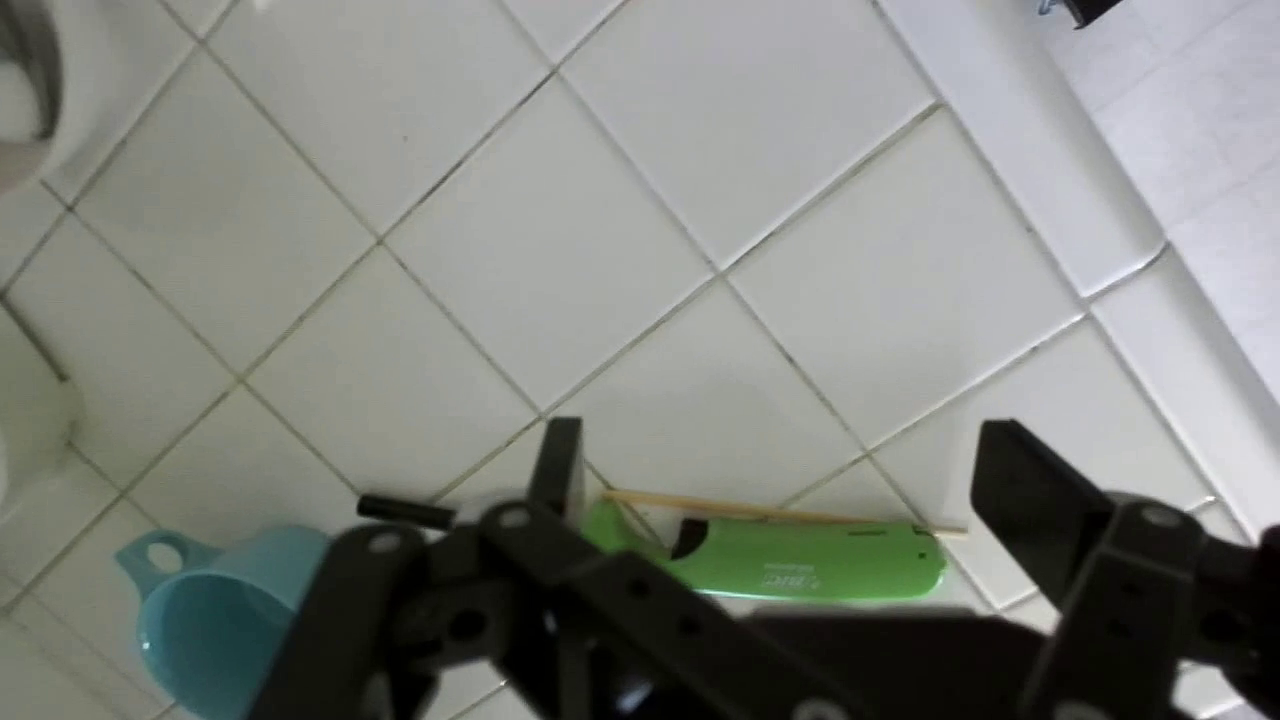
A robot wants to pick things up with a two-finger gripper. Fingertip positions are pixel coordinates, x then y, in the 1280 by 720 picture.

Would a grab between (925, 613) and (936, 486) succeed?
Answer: No

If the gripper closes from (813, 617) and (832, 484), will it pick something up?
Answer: Yes

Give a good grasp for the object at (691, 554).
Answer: [[819, 488], [821, 613]]

